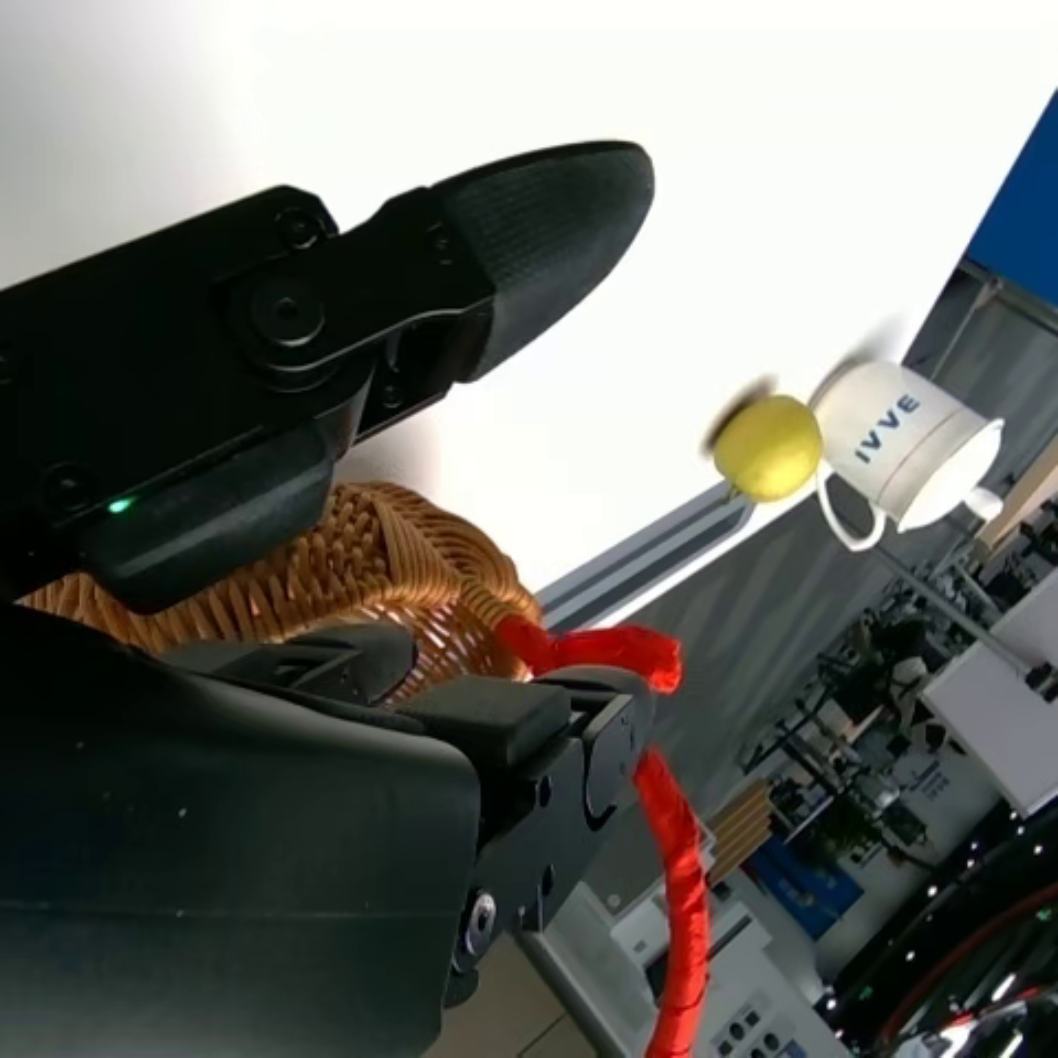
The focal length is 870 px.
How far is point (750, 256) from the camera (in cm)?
40.9
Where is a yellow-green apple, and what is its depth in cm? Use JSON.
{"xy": [770, 444], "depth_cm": 51.4}
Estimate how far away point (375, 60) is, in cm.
22.7
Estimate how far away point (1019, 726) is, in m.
1.393
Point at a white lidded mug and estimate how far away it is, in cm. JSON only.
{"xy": [898, 452], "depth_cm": 55.5}
